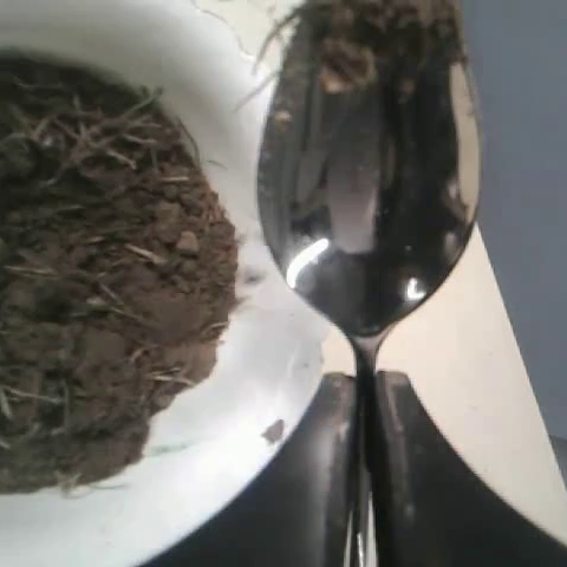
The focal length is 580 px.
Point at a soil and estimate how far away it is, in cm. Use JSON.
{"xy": [113, 236], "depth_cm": 14.3}
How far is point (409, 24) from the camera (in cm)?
10.0
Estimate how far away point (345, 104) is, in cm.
10.2
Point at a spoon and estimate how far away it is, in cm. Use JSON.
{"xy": [367, 182], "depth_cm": 10.5}
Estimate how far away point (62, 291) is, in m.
0.132
